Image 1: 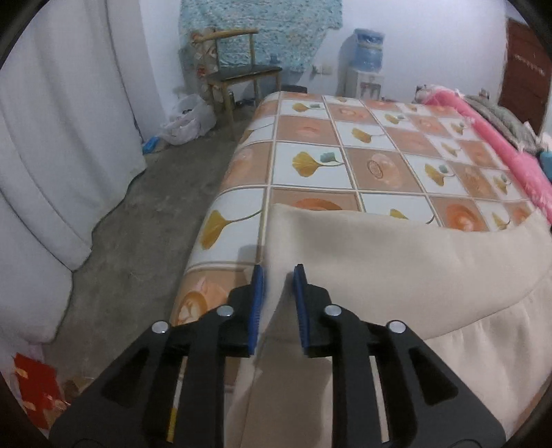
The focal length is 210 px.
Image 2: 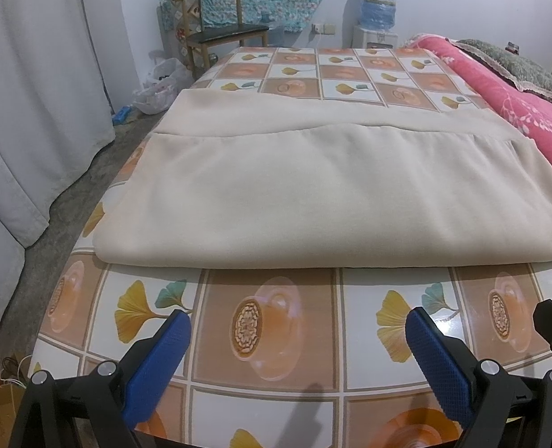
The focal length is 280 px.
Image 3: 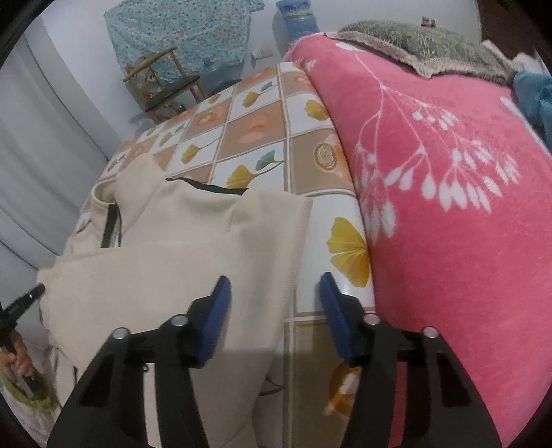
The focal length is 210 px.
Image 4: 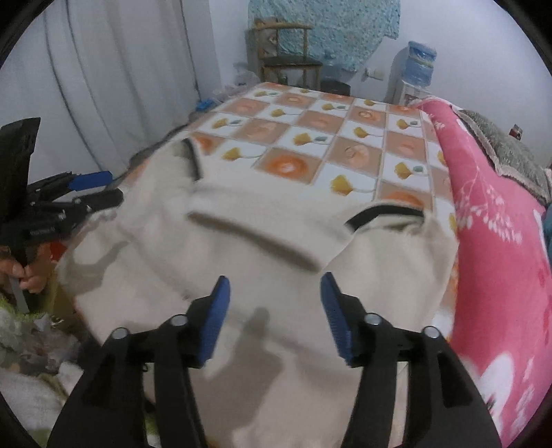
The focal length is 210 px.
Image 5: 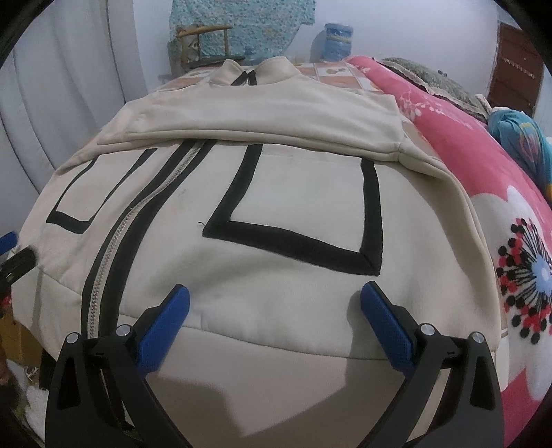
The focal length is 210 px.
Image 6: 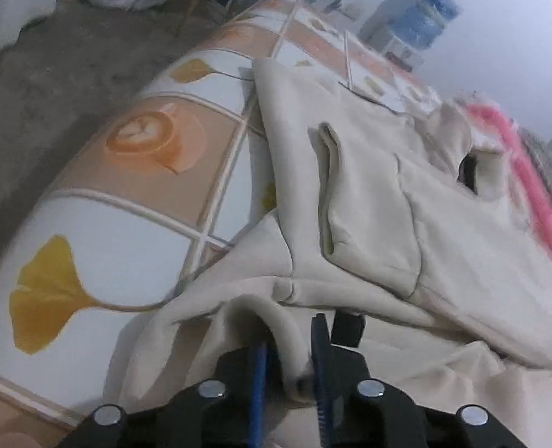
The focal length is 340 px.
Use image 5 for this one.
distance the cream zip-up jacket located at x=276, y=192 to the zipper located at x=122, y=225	11.9 cm.
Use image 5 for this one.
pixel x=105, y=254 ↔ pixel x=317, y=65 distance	68.6 cm.
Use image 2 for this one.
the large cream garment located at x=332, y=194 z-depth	19.3 cm.
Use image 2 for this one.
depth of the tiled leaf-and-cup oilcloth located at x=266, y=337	17.0 cm.
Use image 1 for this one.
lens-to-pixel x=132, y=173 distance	112.3 cm.
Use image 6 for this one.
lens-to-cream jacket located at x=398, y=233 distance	19.6 cm.
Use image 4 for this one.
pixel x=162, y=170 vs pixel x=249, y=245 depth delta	8.2 cm.
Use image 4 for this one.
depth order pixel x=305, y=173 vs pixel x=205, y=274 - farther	Pixel x=305, y=173.
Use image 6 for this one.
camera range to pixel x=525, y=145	69.5 cm.
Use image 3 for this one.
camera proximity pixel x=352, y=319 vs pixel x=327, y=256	Pixel x=352, y=319.
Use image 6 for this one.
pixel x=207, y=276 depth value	13.2 cm.
